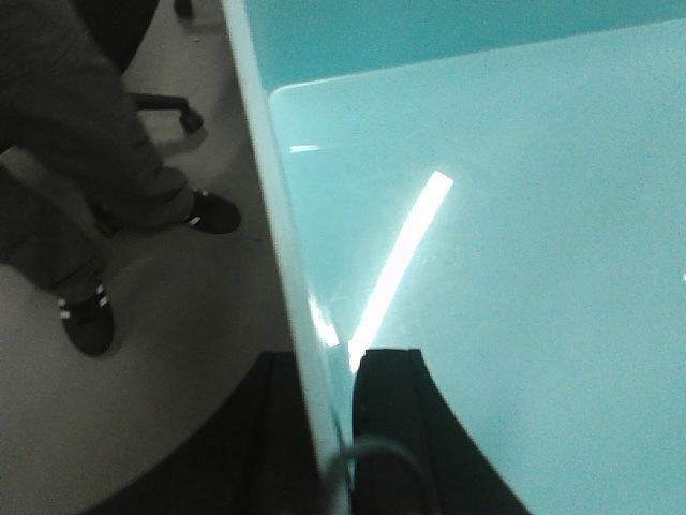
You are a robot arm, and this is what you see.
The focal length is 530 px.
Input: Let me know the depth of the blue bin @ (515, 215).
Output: 8.3 inches
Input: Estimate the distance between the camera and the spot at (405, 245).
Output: 8.4 inches
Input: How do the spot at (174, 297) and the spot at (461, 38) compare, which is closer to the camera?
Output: the spot at (461, 38)
